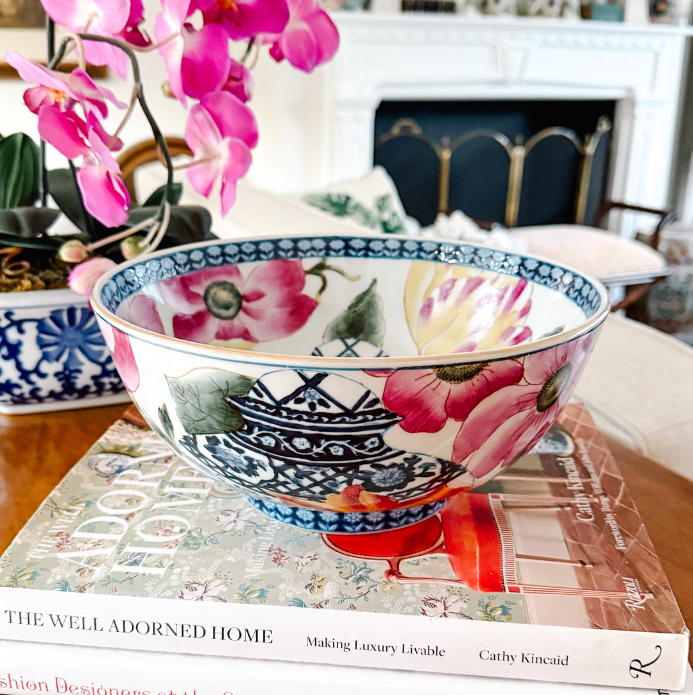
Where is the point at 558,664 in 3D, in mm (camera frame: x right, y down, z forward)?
(80, 119, 273)

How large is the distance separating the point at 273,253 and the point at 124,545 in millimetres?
211

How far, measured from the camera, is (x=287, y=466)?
0.91ft

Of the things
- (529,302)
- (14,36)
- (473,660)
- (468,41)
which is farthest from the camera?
(468,41)

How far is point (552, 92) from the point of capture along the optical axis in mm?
2936

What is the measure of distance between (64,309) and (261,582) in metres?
0.26

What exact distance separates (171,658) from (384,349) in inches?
9.7

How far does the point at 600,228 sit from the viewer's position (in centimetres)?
298

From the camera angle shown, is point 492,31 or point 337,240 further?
point 492,31

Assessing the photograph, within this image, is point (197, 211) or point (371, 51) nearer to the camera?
point (197, 211)

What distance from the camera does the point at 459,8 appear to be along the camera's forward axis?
9.21 ft

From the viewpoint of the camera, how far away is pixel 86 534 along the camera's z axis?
34 cm

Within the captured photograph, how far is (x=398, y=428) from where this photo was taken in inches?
10.5

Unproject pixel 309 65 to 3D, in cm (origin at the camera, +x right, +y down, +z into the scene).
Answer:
(-2, -18, 46)

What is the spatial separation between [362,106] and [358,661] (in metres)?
2.47

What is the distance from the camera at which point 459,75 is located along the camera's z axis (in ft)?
8.89

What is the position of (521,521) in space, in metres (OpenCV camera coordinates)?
(0.09, 0.08, 0.35)

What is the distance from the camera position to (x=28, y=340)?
47 cm

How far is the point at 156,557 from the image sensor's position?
321 millimetres

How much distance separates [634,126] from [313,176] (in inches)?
57.7

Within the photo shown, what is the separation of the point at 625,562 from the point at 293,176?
7.97 feet

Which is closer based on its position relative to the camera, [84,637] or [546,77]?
[84,637]

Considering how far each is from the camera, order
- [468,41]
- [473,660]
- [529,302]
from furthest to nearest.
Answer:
[468,41] → [529,302] → [473,660]
